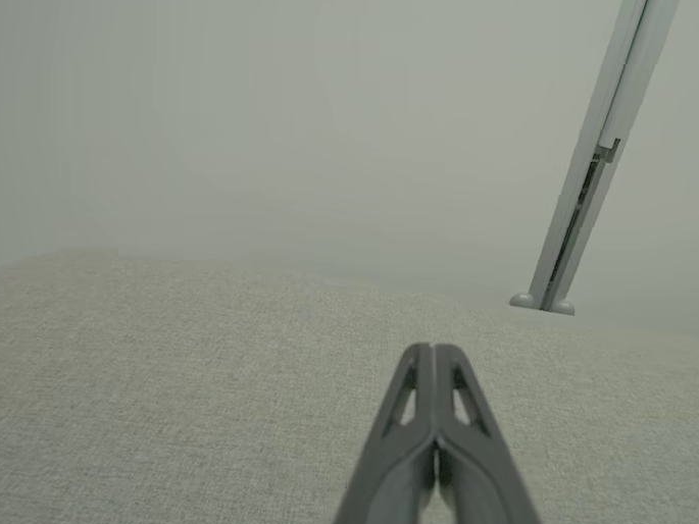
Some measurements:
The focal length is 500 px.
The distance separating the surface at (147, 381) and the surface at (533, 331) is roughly 28.3 centimetres.
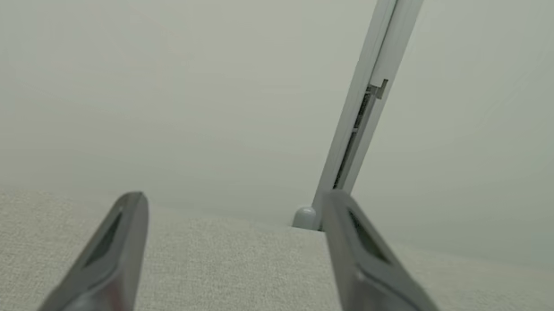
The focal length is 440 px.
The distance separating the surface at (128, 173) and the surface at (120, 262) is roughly 73.8 centimetres.
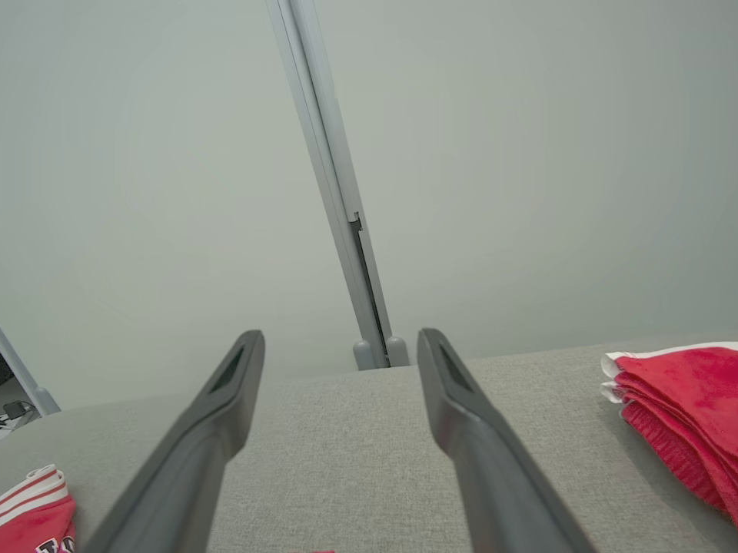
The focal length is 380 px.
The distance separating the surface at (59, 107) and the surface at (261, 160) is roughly 43.8 centimetres.
